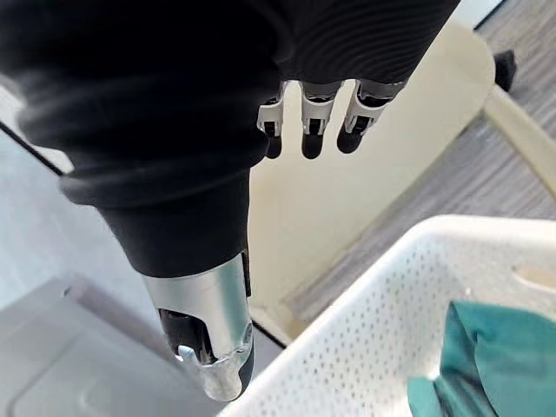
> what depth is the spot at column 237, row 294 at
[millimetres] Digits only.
71
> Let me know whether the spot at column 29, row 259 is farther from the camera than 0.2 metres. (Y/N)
Y
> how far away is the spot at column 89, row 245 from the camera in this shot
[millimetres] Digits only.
400
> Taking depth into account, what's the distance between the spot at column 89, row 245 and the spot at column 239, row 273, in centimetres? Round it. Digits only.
43
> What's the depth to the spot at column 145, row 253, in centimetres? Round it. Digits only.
6
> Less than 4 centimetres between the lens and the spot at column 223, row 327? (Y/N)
N
